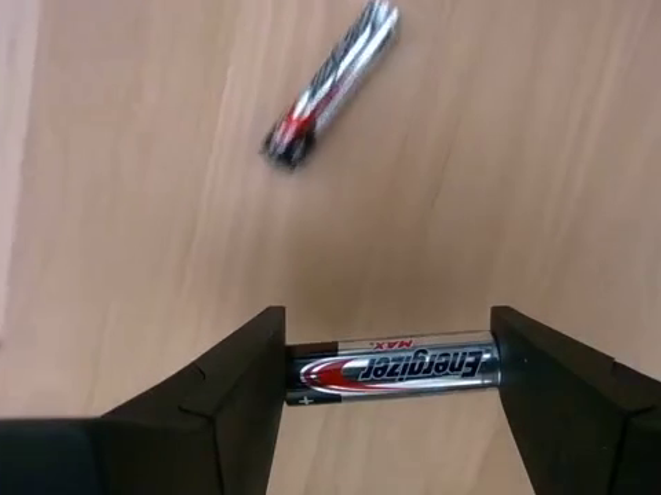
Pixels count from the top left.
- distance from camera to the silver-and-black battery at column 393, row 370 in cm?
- 9.1 centimeters.
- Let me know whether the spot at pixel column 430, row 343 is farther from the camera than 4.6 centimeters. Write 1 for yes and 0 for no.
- 1
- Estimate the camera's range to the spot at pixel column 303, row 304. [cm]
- 11.9 centimeters.
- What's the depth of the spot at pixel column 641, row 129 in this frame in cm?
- 10.4 centimeters.
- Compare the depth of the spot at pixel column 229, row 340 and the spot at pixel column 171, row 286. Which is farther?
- The spot at pixel column 171, row 286.
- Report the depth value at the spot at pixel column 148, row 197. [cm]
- 11.9 centimeters.
